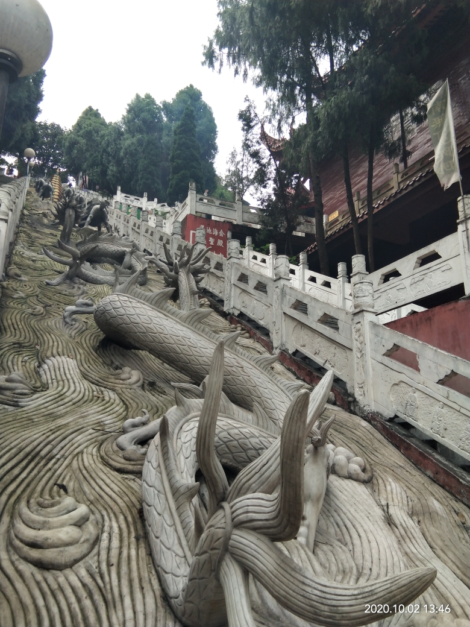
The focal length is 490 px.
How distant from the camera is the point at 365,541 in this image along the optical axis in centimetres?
315

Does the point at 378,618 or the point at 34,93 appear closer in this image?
the point at 378,618

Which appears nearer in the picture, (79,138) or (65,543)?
(65,543)

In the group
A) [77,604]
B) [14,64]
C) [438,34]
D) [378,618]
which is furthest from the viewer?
[438,34]

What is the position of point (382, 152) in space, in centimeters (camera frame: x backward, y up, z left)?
(-1430, 471, -434)

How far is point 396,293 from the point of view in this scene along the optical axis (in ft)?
23.6

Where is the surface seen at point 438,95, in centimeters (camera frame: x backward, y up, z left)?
(-939, 420, -393)

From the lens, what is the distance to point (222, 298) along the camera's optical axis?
9359 mm

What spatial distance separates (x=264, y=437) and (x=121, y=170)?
30054 mm

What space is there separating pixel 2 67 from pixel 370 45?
1041cm

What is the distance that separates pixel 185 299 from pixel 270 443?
349 centimetres

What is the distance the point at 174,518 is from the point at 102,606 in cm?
55

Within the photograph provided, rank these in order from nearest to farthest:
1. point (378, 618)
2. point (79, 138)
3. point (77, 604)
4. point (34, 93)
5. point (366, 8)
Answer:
point (378, 618)
point (77, 604)
point (366, 8)
point (34, 93)
point (79, 138)

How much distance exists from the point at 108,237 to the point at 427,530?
26.0 ft

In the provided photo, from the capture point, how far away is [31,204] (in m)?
17.2

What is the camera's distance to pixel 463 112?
41.1 ft

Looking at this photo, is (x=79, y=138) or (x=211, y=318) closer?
(x=211, y=318)

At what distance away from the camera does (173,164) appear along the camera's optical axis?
95.0 feet

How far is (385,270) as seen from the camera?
7.62m

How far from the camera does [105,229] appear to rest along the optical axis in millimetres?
17078

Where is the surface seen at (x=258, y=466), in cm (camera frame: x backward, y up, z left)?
(-217, -68, -10)

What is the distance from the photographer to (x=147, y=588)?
2344mm

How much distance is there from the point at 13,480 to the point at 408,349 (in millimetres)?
3832
